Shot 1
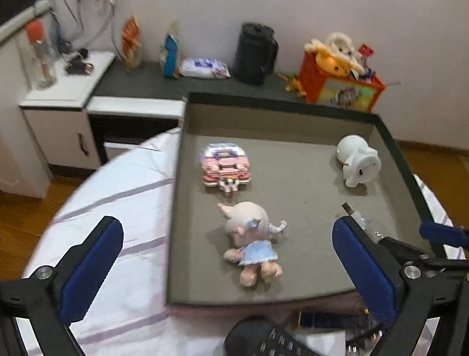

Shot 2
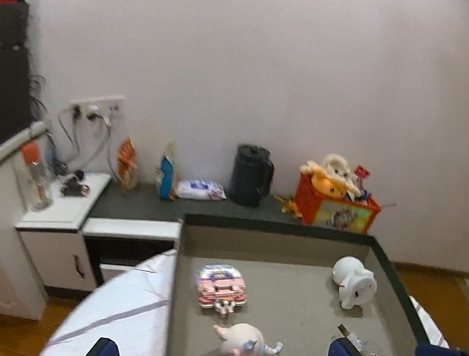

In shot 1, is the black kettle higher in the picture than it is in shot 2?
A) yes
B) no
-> A
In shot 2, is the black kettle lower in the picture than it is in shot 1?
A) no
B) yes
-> B
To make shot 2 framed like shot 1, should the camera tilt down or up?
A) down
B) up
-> A
